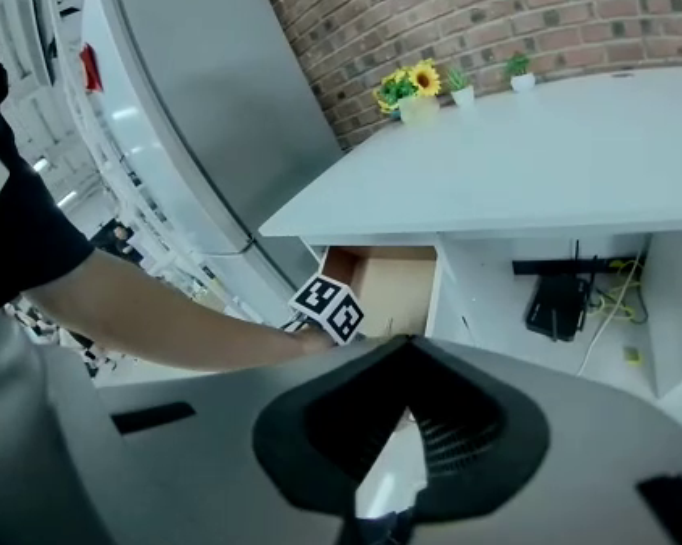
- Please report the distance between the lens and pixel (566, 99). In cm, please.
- 25 cm
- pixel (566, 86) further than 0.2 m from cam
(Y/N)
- Y
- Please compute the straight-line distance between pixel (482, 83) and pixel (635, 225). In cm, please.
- 64 cm
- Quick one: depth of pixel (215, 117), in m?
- 0.54 m
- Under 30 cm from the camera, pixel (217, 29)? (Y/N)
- N
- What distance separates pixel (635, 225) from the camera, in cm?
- 10 cm
